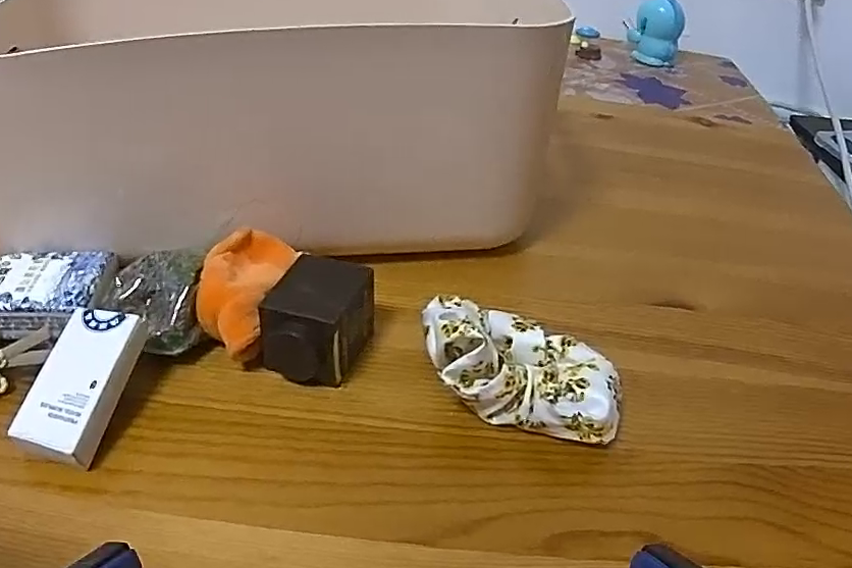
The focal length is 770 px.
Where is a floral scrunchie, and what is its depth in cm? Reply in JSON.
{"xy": [524, 368], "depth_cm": 27.4}
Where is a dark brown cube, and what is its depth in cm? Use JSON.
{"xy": [320, 322], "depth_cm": 27.7}
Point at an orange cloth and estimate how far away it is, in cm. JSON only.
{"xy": [244, 287], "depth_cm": 29.4}
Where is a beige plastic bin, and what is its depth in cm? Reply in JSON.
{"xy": [249, 139], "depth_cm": 30.4}
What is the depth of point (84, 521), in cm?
24.2
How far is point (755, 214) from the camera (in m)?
0.422
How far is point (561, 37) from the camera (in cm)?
29.5
